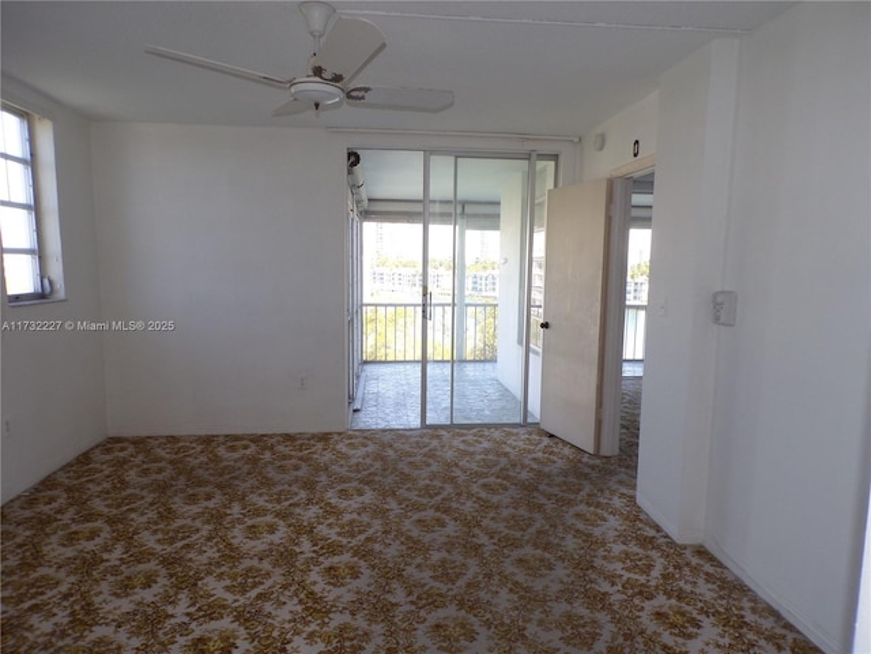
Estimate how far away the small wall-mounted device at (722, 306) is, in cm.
252.7
